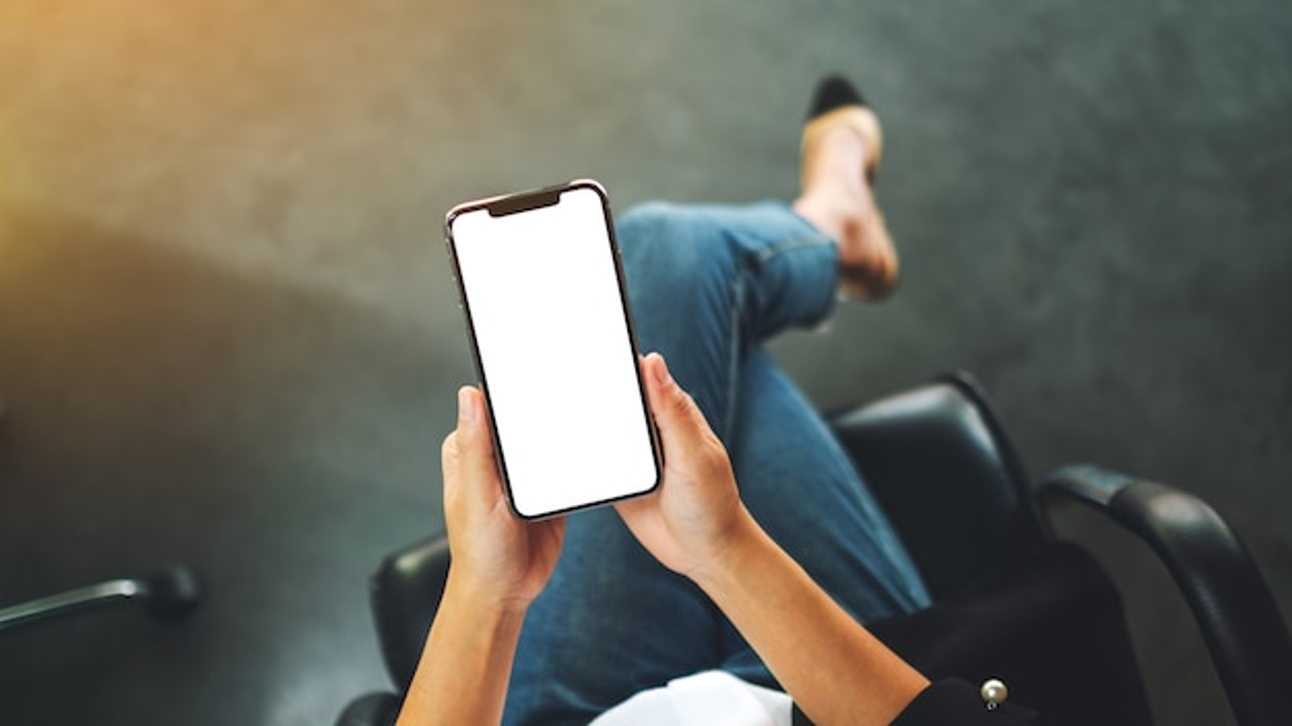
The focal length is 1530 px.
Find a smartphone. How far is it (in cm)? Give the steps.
Pixel: (554, 349)
Opposite edges: (521, 192), (591, 506)
Size in pixels = √((591 - 521)² + (506 - 192)²) = 322 px
Physical size ≈ 14.6 cm
Depth = focal length × physical size / size in pixels = 1530 × 14.6 / 322 = 69.4 cm
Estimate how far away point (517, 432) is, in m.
0.700
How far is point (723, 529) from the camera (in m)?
0.680
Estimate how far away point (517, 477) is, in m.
0.697
